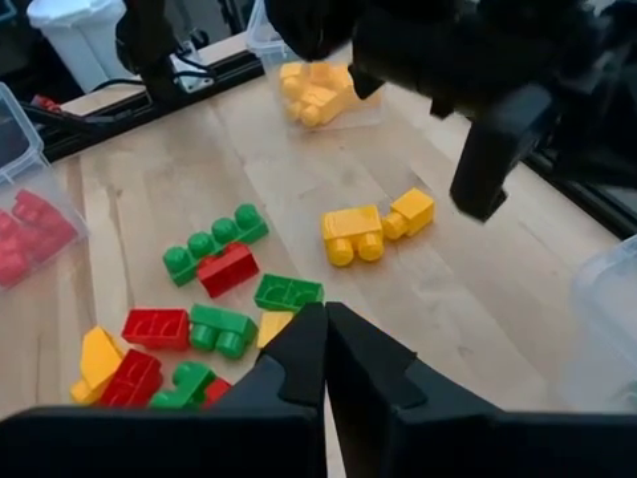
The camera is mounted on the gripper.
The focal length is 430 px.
Operator: Which is more close to camera, the point at (352, 300) or the point at (558, 389)?
Robot: In this photo, of the point at (352, 300) and the point at (558, 389), the one closer to the camera is the point at (558, 389).
Operator: Do you think the point at (284, 337) or the point at (534, 284) is closer to the camera?
Robot: Looking at the point at (284, 337) and the point at (534, 284), what sits nearer the lens is the point at (284, 337).
Operator: Using depth, how far is the point at (534, 284) from the point at (284, 337)?
Robot: Between the point at (534, 284) and the point at (284, 337), the distance is 16.1 inches.
Operator: Which one is closer up, the point at (506, 148) or the point at (19, 400)?
Robot: Checking the point at (506, 148) against the point at (19, 400), the one with less depth is the point at (506, 148).
Operator: What's the range from the camera to the point at (341, 266)?
Robot: The camera depth at the point at (341, 266) is 18.7 inches.
Operator: What is the direct line distance between the point at (341, 266) and the point at (19, 400)?
Robot: The point at (19, 400) lies at a distance from the point at (341, 266) of about 14.7 inches.
